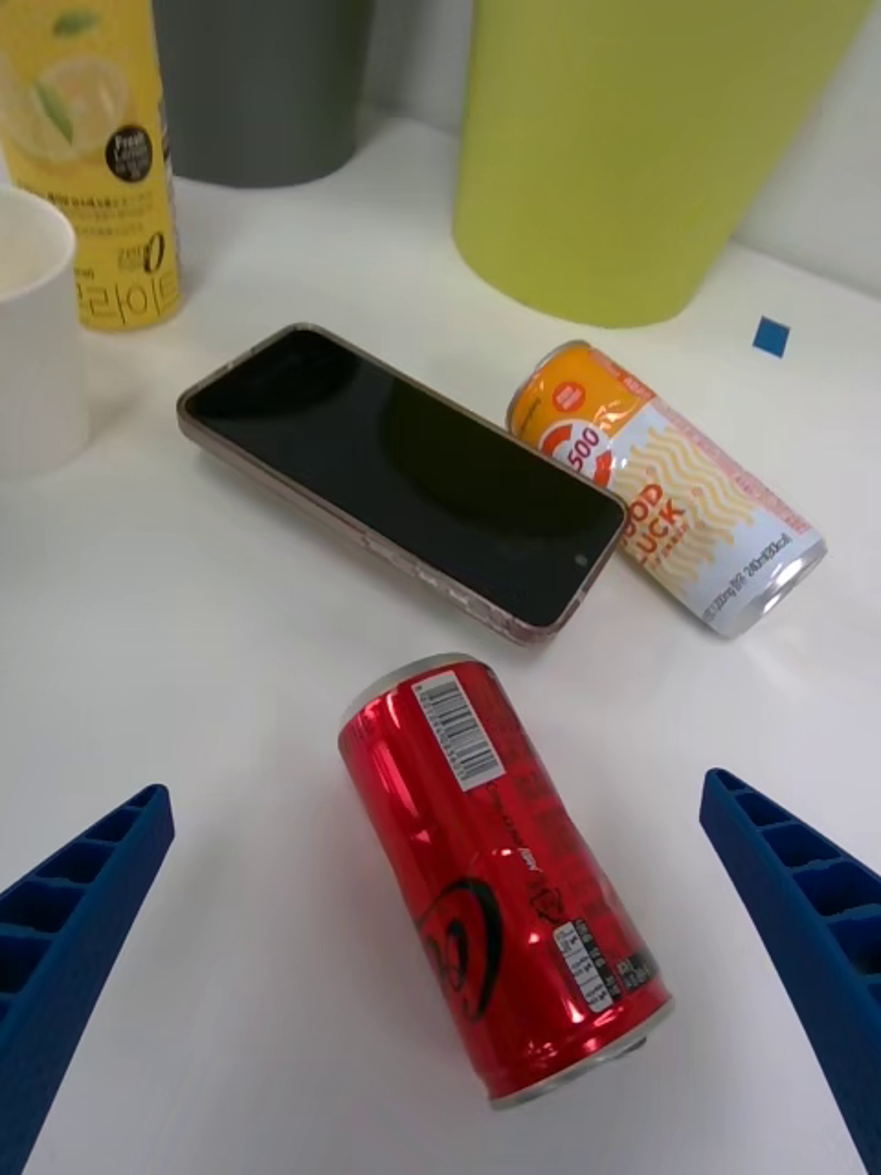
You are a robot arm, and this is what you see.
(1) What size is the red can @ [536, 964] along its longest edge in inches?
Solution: 4.0 inches
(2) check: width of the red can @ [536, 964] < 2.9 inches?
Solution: Yes
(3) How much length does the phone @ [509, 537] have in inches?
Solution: 6.3 inches
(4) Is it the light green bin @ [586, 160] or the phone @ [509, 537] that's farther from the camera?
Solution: The light green bin
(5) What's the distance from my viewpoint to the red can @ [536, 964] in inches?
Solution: 6.4 inches
